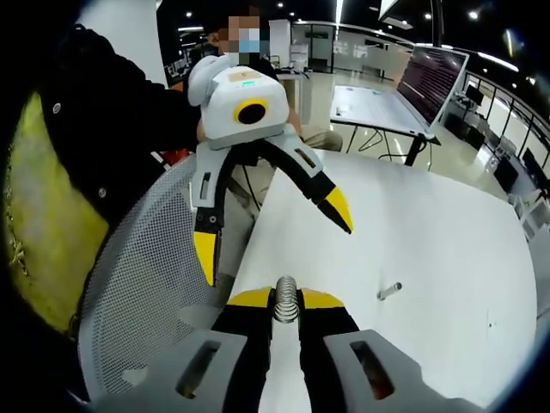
viewer distance to the spot at (357, 80) (millimetres):
3731
viewer distance to the spot at (357, 201) (millimetres):
366
the spot at (218, 126) depth (from camera) (millimetres):
125
